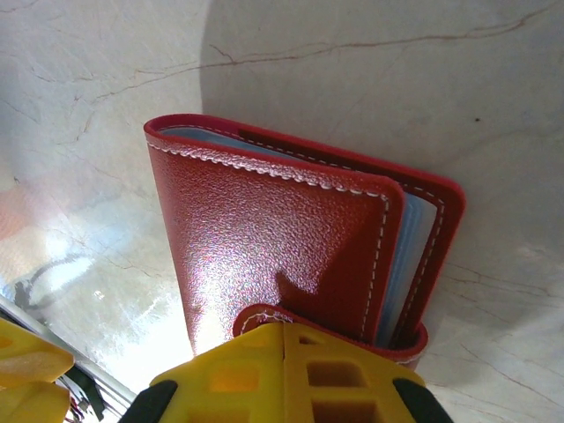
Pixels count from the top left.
distance camera to the spot at pixel (312, 63)	7.7 cm
real distance the spot at pixel (82, 116) to the spot at pixel (238, 344)	10.8 cm
the spot at pixel (440, 115) to the spot at pixel (514, 122) dist	1.3 cm
nearer item, the spot at pixel (514, 122) vs the spot at pixel (23, 368)	The spot at pixel (514, 122)
nearest to cam (the spot at pixel (440, 115)|the spot at pixel (82, 116))	The spot at pixel (440, 115)
depth at the spot at pixel (430, 299)	9.1 cm
the spot at pixel (238, 344) depth estimate	7.8 cm
